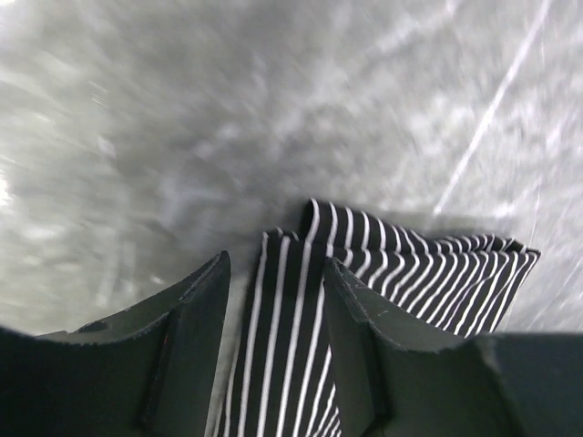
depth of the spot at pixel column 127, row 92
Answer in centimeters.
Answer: 11.1 centimeters
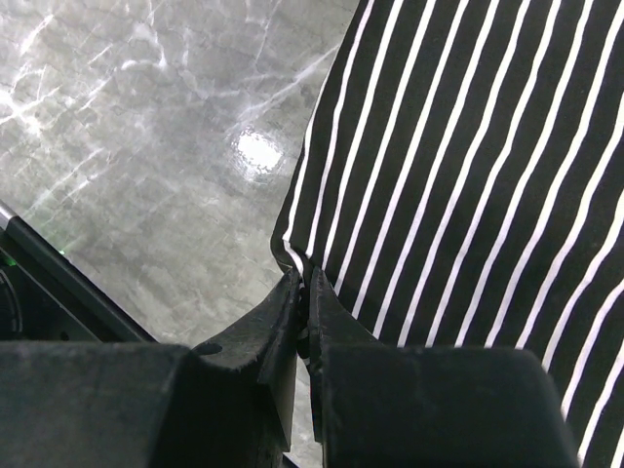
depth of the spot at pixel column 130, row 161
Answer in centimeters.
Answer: 18.5 centimeters
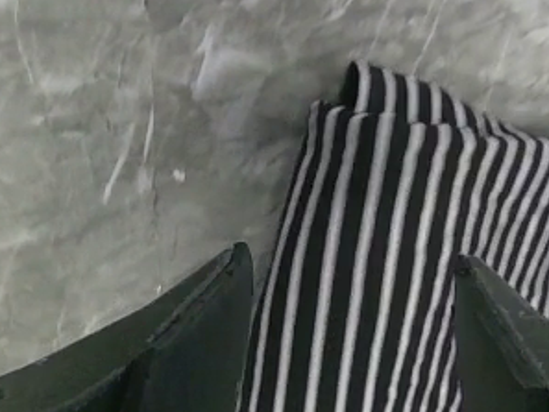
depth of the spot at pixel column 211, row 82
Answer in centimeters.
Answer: 22.0 centimeters
